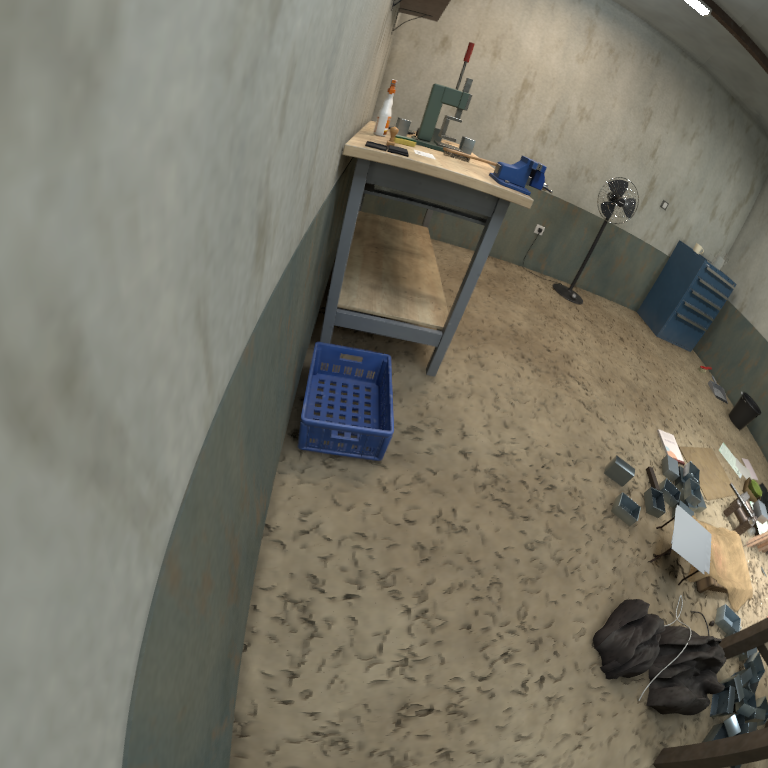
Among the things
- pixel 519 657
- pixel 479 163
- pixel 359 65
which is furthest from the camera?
pixel 479 163

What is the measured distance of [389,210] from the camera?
2.92 meters

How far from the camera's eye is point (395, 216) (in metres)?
2.96

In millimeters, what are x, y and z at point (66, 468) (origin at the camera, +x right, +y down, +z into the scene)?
(-144, 38, 124)

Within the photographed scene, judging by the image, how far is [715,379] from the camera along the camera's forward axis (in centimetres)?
295.6

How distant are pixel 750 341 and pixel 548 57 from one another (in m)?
3.29

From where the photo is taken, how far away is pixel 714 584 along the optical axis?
3.423ft

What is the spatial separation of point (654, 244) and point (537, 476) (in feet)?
10.23

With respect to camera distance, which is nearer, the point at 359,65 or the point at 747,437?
the point at 359,65

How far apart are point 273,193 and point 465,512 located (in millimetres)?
1153

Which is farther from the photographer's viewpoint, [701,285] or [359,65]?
[701,285]

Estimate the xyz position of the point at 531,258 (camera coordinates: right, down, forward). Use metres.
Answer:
(1.367, -1.163, 3.164)

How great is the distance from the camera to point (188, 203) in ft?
0.66

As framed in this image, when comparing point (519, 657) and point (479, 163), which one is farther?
point (479, 163)

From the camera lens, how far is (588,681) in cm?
82.0

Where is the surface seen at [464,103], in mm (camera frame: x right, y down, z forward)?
(358, -1247, 1318)

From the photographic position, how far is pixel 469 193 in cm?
115.1

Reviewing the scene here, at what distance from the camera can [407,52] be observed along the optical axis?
78.84 inches

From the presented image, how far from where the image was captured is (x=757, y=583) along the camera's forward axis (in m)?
1.17

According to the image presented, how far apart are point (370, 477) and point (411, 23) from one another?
301.1 cm

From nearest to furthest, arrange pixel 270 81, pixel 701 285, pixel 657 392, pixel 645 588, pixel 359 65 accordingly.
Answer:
1. pixel 270 81
2. pixel 359 65
3. pixel 645 588
4. pixel 657 392
5. pixel 701 285

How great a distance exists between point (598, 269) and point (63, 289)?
3957 millimetres

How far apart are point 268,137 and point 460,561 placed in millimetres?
1189
